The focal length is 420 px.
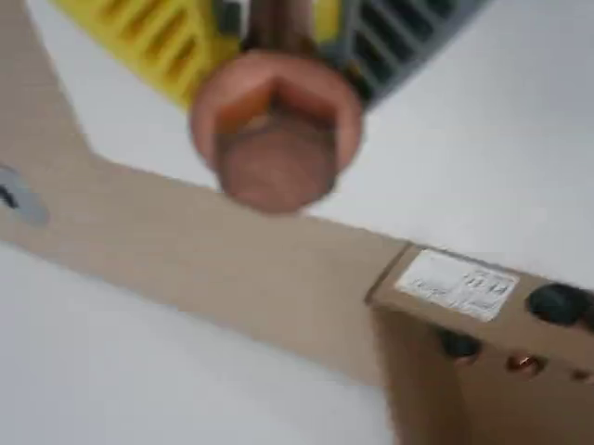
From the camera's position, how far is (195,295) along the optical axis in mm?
338

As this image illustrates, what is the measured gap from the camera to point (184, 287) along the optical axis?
337 mm

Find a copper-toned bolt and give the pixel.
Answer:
[276, 139]

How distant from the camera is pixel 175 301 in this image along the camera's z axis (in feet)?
1.148

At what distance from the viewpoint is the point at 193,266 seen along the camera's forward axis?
32.0 centimetres

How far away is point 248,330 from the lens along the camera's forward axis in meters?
0.344

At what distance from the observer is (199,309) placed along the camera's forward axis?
0.347m
